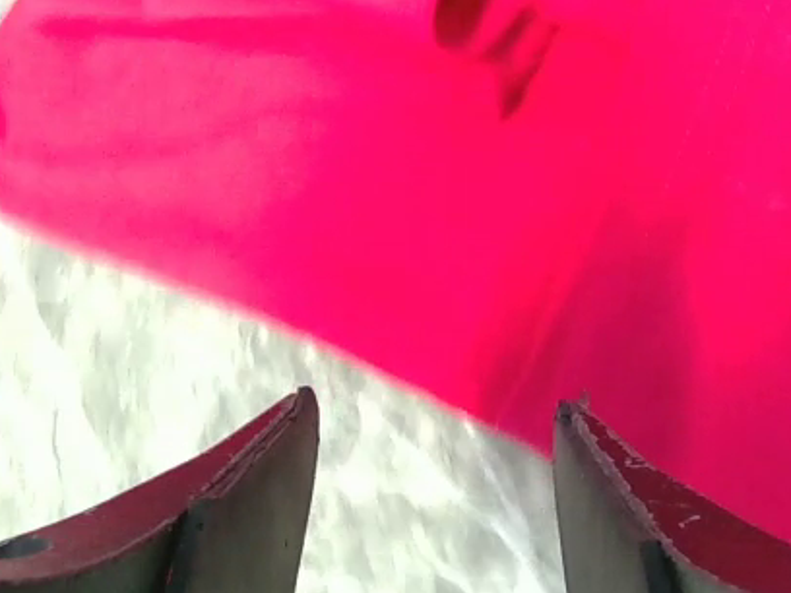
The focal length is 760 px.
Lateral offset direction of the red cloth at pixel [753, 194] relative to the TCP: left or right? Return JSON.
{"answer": "right"}

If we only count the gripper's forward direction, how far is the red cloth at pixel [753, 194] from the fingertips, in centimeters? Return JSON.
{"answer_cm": 6.3}

